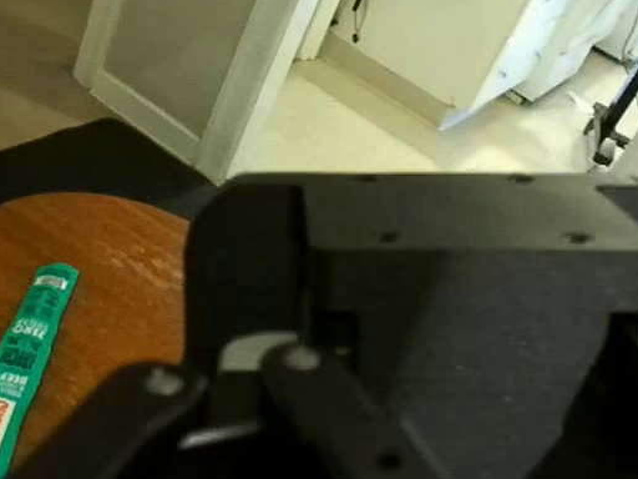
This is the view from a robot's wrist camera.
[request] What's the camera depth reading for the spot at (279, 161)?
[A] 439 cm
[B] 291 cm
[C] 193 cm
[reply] B
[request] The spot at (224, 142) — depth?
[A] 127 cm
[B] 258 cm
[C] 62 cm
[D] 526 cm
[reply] B
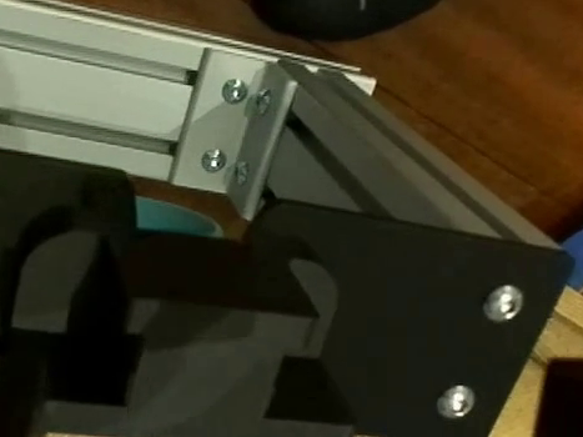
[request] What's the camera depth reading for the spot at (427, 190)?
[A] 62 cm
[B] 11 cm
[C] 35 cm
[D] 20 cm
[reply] C
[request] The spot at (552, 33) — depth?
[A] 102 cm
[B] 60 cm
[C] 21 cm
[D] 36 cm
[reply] B
